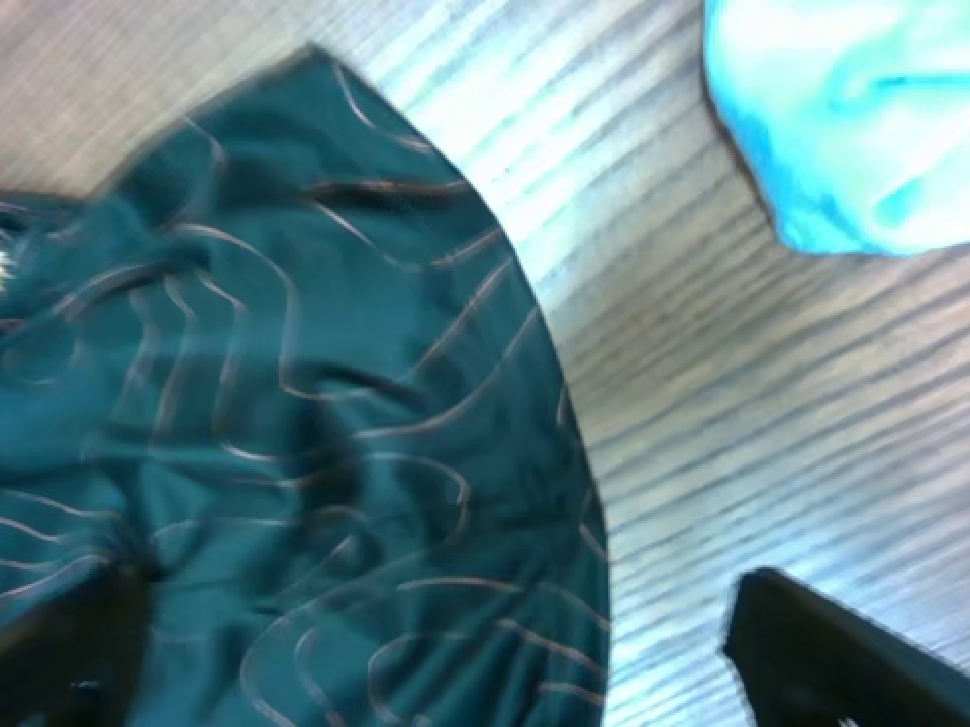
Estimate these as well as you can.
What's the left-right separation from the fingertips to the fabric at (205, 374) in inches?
2.8 inches to the left

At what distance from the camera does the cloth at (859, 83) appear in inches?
5.7 inches

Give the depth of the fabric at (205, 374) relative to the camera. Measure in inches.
7.9 inches

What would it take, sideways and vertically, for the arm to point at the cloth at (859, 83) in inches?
3.7 inches to the right; 2.6 inches up

